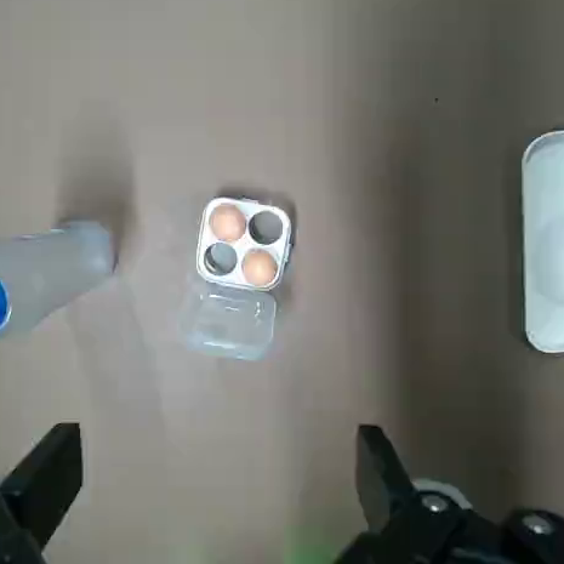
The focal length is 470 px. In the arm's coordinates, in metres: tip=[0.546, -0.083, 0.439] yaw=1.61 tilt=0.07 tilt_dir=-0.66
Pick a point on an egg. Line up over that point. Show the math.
Egg: pixel (227, 222)
Going straight down, the gripper lands at: (261, 261)
Gap right in the picture: about -0.040 m
Gap up in the picture: about 0.044 m
Picture right, in the arm's axes = (cos(yaw), sin(yaw)) = (cos(1.61), sin(1.61)) = (-0.039, 0.999)
Picture up, in the arm's axes = (-sin(yaw), cos(yaw)) = (-0.999, -0.039)
Move = gap right * picture right + gap up * picture up = -0.040 * (-0.039, 0.999) + 0.044 * (-0.999, -0.039) = (-0.042, -0.042) m
Target = tip + move = (0.546, -0.083) + (-0.042, -0.042) = (0.504, -0.125) m
Distance to move = sqrt((-0.042)^2 + (-0.042)^2) = 0.059 m
Lined up before moving (within 0.02 m)? 0.059 >= 0.02, so no
